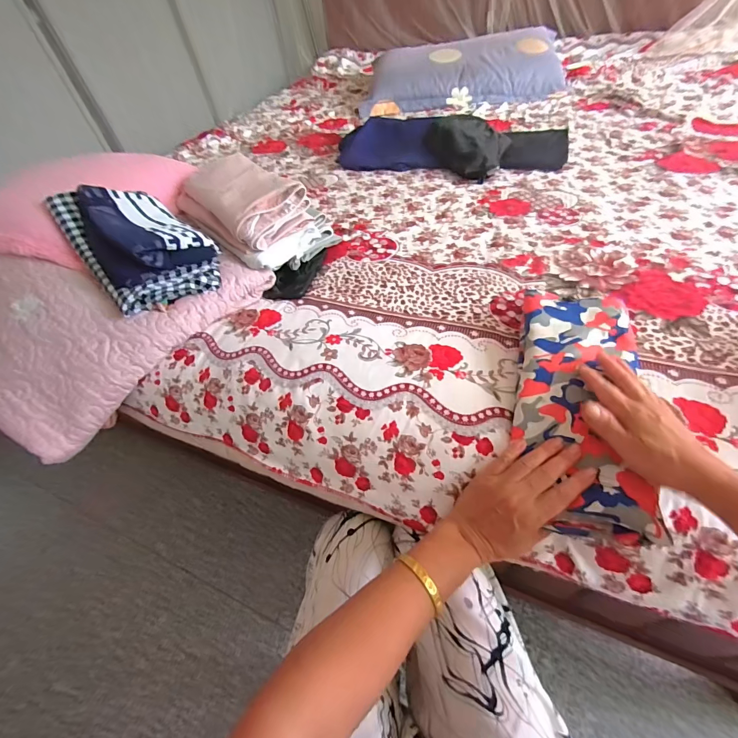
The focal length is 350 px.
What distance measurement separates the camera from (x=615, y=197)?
72.9 centimetres

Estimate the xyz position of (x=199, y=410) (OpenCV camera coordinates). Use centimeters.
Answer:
(-24.6, 6.0, 50.7)

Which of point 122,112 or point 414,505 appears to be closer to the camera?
point 414,505

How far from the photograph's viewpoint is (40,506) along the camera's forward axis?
3.307ft

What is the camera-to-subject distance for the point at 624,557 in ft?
1.118

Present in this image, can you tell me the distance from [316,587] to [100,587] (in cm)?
69.0

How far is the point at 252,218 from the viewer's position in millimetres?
558

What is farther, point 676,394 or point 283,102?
point 283,102

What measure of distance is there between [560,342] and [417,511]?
0.269 metres

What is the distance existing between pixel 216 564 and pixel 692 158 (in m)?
1.418

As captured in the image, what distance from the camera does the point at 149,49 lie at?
136.5cm

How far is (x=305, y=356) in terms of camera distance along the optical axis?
0.496m

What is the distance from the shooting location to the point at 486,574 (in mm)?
405

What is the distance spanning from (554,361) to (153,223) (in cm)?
63.1

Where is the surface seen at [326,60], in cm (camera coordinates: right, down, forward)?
(-18.9, -138.1, 156.5)

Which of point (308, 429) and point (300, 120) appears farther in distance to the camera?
point (300, 120)

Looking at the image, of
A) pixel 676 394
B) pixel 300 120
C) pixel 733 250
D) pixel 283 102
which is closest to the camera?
pixel 676 394

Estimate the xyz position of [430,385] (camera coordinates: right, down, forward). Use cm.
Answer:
(7.8, 2.1, 44.6)

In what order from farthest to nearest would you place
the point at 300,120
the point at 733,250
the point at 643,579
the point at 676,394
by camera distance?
the point at 300,120
the point at 733,250
the point at 676,394
the point at 643,579

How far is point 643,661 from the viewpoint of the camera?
0.637 meters

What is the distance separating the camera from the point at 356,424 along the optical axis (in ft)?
1.407

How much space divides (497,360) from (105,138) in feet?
4.987

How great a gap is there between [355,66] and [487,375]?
1.771m
